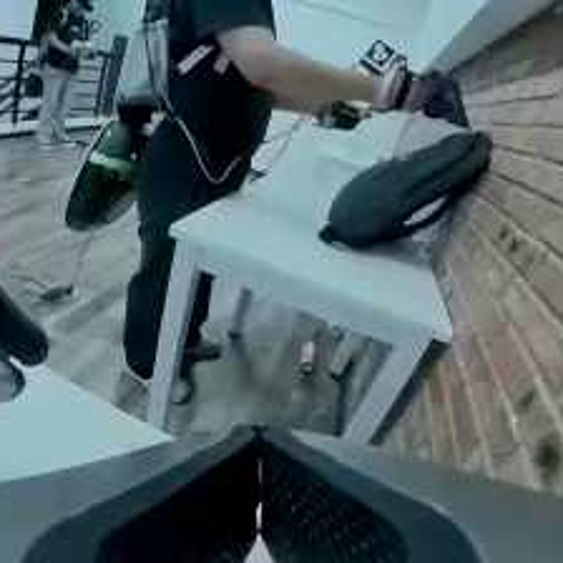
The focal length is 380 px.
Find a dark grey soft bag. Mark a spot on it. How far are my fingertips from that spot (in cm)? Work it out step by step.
Where the fingertips would meet: pixel (233, 424), depth ≈ 10.7 cm
Dark grey soft bag: pixel (405, 189), depth ≈ 83.2 cm
Ahead = object depth - fingertip depth = 83.2 - 10.7 = 72.5 cm
Right of the fingertips ≈ 34.7 cm
Down from the fingertips ≈ -18.3 cm
Straight-line distance = sqrt(ahead^2 + right^2 + down^2) = sqrt(72.5^2 + 34.7^2 + (-18.3)^2) = 82.4 cm
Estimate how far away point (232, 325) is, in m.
1.635
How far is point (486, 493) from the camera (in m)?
0.063
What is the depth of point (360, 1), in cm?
323.9
